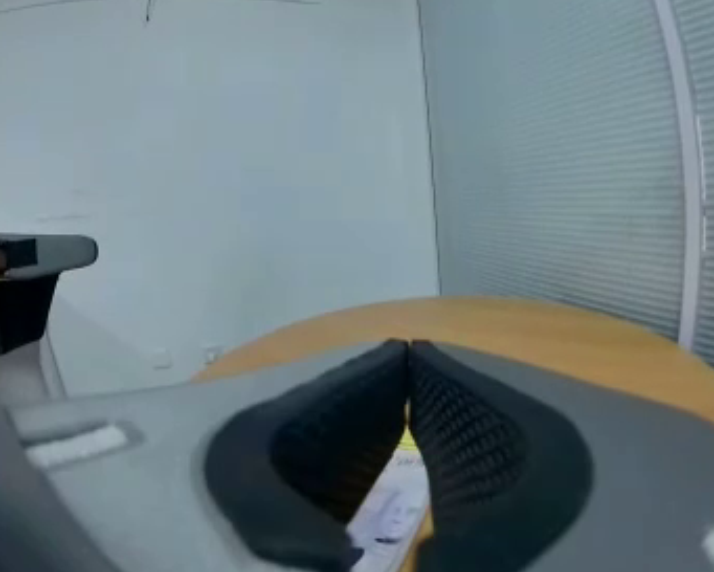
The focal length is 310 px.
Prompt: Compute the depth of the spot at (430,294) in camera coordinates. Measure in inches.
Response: I'd say 62.8in.

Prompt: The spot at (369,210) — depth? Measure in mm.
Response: Roughly 1638mm.

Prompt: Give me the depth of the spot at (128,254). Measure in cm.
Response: Its depth is about 139.6cm.

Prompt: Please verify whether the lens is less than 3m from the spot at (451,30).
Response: Yes.

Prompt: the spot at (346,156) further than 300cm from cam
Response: No.

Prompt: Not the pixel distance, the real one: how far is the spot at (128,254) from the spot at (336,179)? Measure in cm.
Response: I get 107.5cm.

